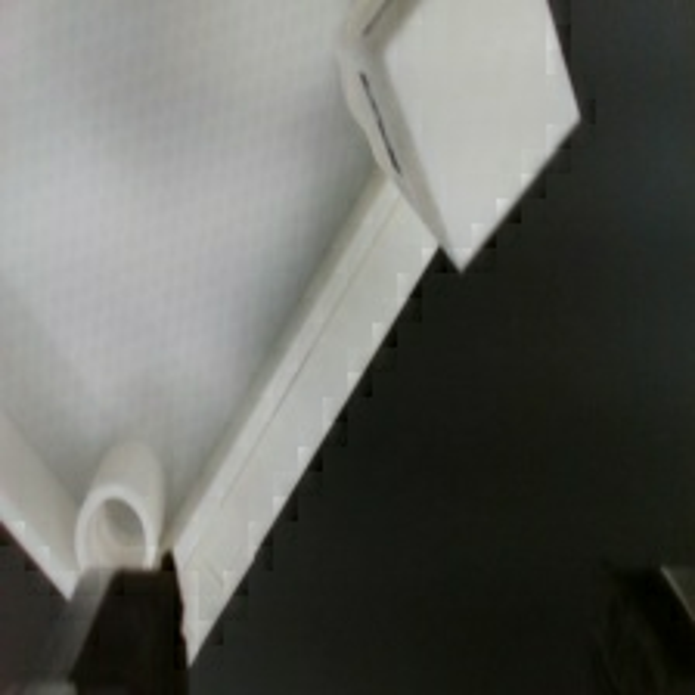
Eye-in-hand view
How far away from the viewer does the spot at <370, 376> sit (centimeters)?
Roughly 25.0 centimeters

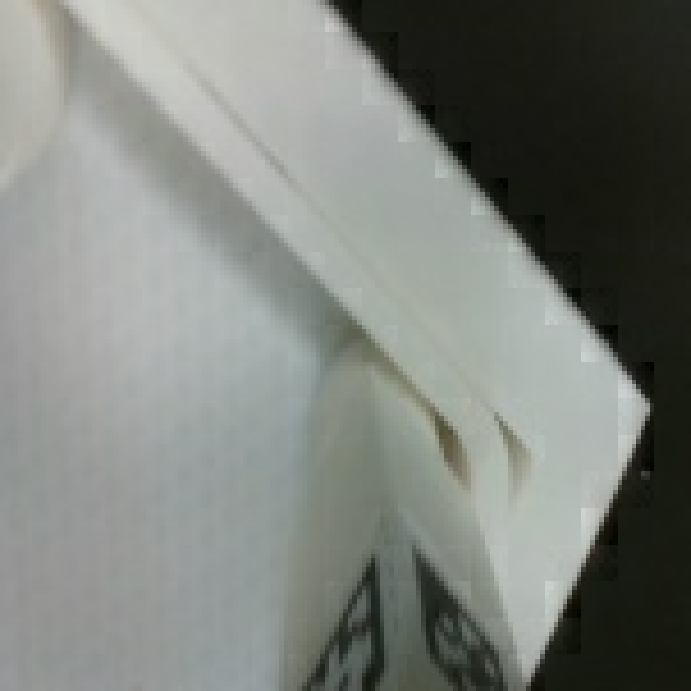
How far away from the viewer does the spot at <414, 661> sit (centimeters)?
Roughly 9.5 centimeters

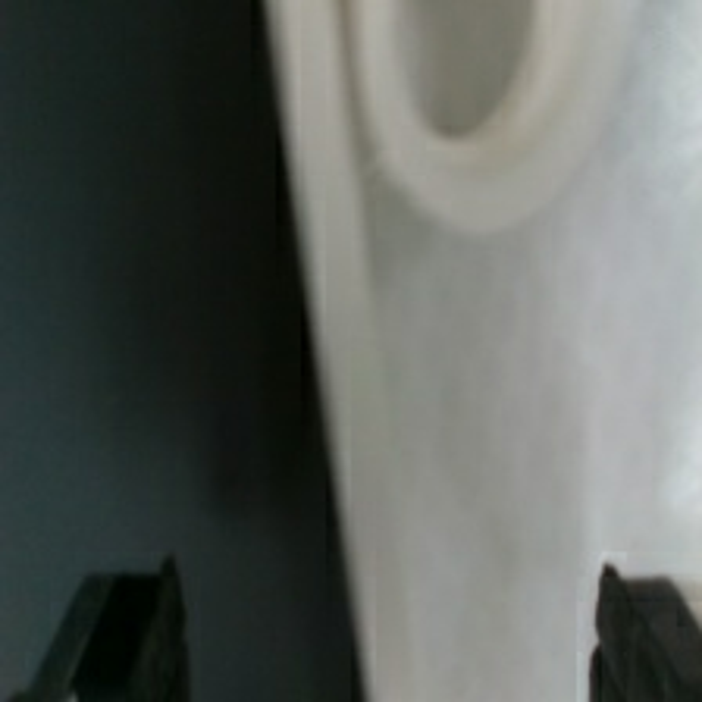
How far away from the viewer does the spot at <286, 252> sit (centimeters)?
Roughly 9.7 centimeters

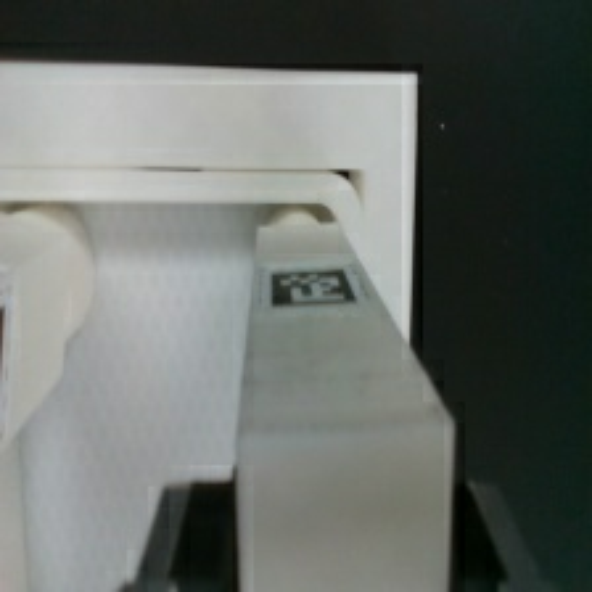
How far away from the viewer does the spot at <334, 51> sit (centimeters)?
Roughly 18.3 centimeters

